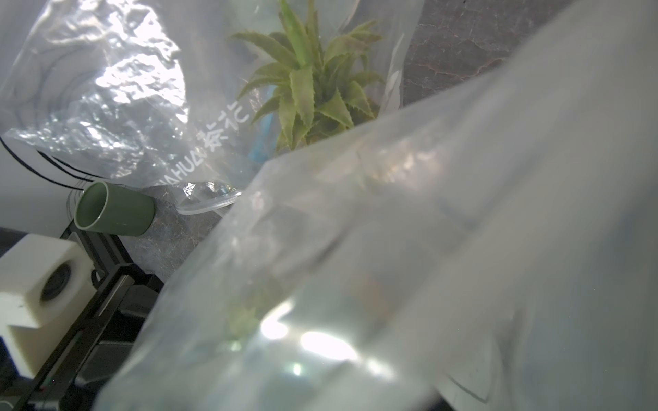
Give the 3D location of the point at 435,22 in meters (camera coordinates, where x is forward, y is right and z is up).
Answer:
(0.350, 0.173, 0.258)

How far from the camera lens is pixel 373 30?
0.463 ft

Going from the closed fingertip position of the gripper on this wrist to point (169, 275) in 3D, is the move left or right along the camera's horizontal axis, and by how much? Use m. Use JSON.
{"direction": "left", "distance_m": 0.262}

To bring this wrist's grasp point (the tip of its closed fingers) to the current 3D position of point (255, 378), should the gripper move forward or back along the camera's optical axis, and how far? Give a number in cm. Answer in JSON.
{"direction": "back", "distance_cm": 2.0}

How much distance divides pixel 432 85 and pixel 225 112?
0.306m

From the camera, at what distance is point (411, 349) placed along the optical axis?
0.132m

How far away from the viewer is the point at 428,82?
1.081 ft

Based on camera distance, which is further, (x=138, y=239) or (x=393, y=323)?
(x=138, y=239)

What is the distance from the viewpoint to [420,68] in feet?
1.110

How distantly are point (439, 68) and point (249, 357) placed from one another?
1.288ft

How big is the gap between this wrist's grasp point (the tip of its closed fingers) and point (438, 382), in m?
0.117

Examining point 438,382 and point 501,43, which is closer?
point 438,382

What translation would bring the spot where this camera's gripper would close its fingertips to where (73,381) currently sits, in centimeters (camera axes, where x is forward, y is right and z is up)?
(3.7, -14.4, -4.5)

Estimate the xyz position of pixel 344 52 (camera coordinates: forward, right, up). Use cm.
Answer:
(14.3, 1.4, 8.8)

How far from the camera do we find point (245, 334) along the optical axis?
0.123 metres

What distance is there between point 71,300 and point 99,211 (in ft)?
1.179

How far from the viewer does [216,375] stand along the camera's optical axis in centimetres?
16.1

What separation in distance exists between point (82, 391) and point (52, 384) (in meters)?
0.015

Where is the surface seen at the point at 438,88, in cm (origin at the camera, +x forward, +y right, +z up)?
(32.3, 16.3, 15.2)

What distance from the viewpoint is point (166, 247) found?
1.343 feet

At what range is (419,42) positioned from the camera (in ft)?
1.146

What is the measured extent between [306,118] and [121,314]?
0.600ft

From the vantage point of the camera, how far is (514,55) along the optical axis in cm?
30.1

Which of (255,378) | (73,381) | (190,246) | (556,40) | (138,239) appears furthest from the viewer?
(138,239)

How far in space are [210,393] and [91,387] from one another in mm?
67

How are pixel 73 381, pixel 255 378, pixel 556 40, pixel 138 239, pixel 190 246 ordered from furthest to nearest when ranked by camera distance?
pixel 138 239 > pixel 190 246 > pixel 556 40 > pixel 73 381 > pixel 255 378

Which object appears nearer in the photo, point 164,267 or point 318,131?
point 318,131
